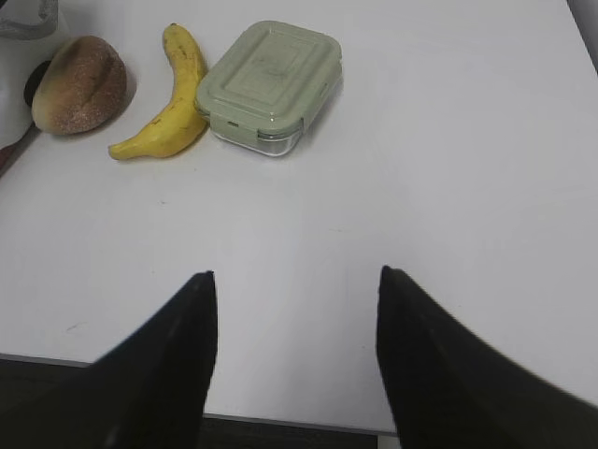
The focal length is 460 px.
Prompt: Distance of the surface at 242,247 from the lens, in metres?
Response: 0.387

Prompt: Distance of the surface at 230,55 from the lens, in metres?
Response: 0.435

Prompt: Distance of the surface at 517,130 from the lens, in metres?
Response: 0.453

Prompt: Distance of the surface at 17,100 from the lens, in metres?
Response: 0.419

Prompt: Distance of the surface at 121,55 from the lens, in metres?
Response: 0.524

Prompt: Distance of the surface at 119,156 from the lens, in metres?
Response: 0.422

